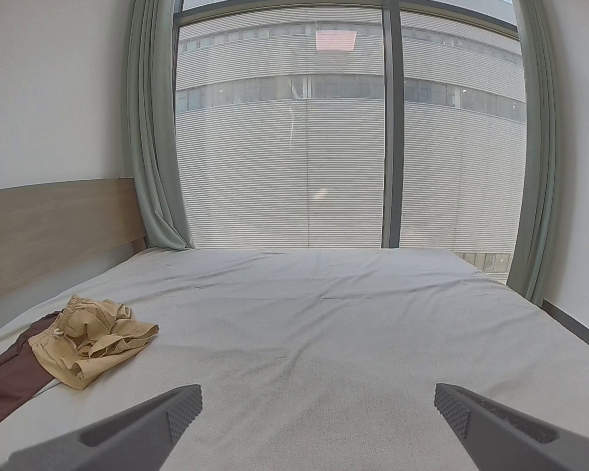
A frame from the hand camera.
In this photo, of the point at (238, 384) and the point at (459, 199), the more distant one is the point at (459, 199).
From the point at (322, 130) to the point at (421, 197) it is 2.4 feet.
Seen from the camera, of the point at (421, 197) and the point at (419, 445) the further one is the point at (421, 197).
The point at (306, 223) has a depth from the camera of 5.2 feet.
